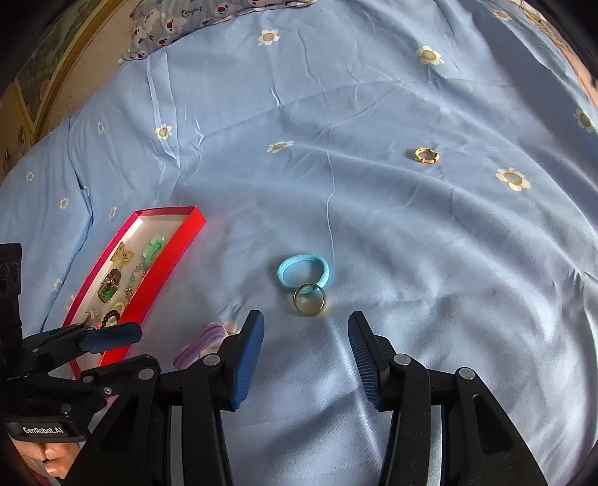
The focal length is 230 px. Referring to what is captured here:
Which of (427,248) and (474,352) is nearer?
(474,352)

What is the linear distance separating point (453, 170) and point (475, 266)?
0.13 metres

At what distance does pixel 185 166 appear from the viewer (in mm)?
444

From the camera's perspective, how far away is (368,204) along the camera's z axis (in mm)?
192

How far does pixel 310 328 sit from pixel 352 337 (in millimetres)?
43

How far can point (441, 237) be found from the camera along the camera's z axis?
0.478 feet

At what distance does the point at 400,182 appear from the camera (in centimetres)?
19.0

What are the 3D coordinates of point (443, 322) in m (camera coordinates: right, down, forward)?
(0.085, 0.040, 0.117)

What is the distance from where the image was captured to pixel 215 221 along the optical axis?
0.28 metres

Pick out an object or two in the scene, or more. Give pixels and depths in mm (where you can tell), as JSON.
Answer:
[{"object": "small gold ring", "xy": [426, 155]}, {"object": "patterned pillow", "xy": [194, 18]}, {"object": "blue hair tie", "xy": [302, 270]}, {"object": "wrinkled blue bedsheet", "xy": [429, 243], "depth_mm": 147}]

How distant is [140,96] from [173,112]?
0.14 metres

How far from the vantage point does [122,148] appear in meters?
0.45

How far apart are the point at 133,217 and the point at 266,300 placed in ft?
1.20

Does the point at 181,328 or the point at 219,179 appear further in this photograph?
the point at 219,179

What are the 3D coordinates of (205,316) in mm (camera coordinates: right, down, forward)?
(-86, 53, 183)

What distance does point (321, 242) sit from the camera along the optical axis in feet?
0.62

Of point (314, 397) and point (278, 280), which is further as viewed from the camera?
point (278, 280)

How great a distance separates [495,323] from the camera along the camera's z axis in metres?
0.10
